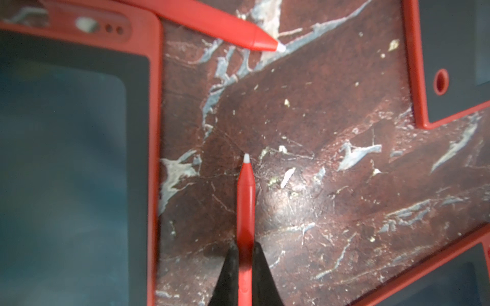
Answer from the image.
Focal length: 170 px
[INFO] fingertip plane to the red stylus at [189, 13]: 2.1 centimeters
[INFO] fingertip distance (the tablet at [80, 68]): 10.8 centimeters
[INFO] lateral correction for the red stylus at [189, 13]: left
[INFO] wrist image vertical delta from the gripper axis to the red stylus at [189, 13]: up 10.3 centimeters
